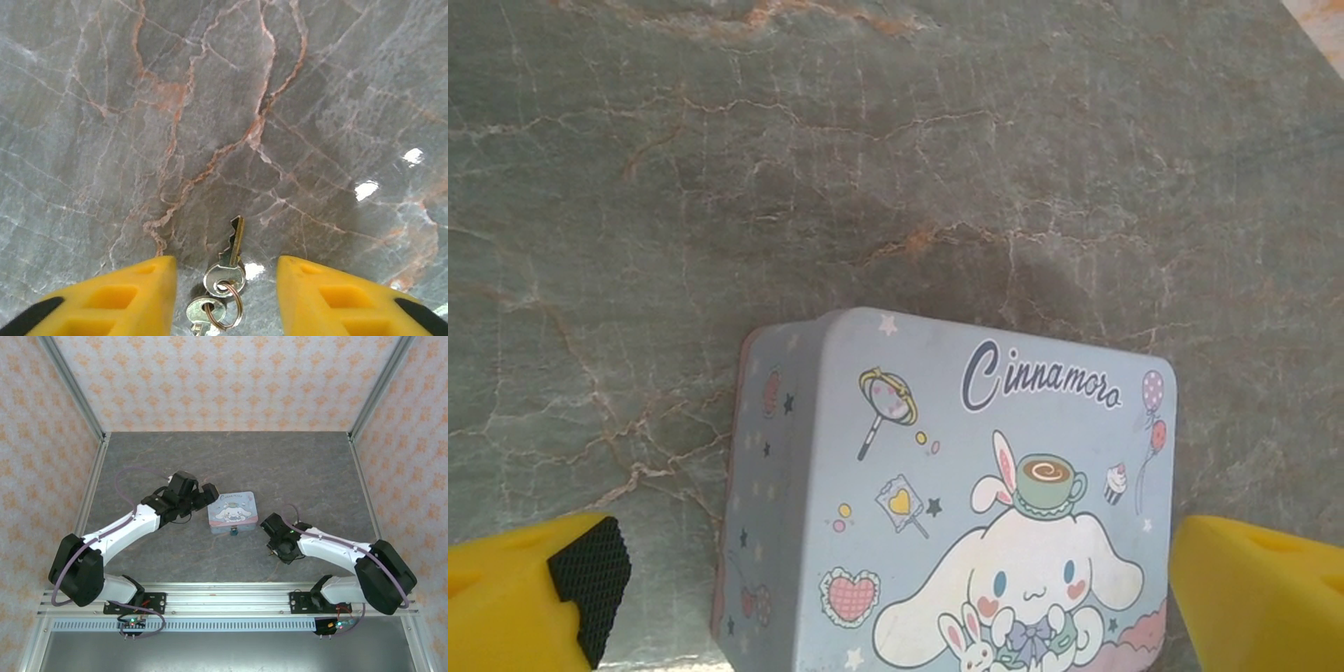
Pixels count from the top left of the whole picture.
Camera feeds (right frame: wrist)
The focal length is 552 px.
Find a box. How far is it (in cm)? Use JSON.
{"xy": [967, 504], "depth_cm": 17.2}
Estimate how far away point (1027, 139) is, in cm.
30.2
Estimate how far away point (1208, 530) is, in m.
0.084
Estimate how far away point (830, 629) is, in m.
0.145
